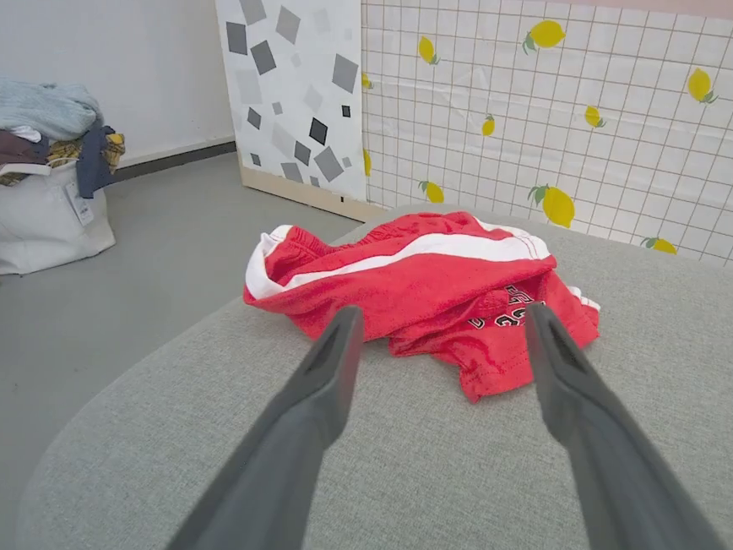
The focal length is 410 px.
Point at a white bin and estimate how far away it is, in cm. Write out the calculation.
Position in the image: (24, 223)
Edge pixels: (14, 184), (41, 270)
Span in pixels = √((41 - 14)² + (270 - 184)²) = 90 px
Real span ≈ 21.6 cm
Depth = focal length · real span / span in pixels = 410 · 21.6 / 90 = 98.4 cm
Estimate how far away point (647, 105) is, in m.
0.810
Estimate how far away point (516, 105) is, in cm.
92.4
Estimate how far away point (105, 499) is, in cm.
22.0
